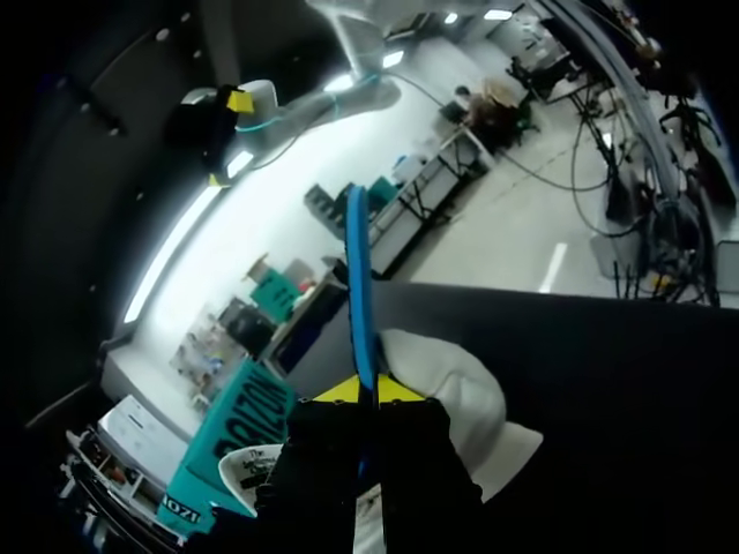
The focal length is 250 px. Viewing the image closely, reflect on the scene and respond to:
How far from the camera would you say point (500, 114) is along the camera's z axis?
2.637 metres

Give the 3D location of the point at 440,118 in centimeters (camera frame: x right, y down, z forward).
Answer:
(116.1, -275.1, 327.0)

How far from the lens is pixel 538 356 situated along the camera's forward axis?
6.14 inches

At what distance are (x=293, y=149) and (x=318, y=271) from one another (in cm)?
172.5

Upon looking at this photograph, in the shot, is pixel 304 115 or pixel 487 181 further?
pixel 487 181

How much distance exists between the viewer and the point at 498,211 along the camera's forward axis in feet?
6.735

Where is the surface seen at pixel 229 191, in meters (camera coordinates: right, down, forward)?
(-1.883, -1.230, 2.687)

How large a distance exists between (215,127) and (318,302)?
8.063 feet

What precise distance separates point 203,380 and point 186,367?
0.325 m

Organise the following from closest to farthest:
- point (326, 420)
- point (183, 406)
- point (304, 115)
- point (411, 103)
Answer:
point (326, 420)
point (304, 115)
point (183, 406)
point (411, 103)

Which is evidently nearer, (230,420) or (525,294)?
(525,294)

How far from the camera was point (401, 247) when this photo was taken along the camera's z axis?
10.977ft

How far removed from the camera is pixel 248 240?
9.073ft

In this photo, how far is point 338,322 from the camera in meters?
0.723

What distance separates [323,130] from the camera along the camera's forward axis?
2911 mm

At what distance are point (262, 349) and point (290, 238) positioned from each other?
1.370m

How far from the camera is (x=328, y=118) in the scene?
1.681ft

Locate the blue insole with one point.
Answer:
(358,277)
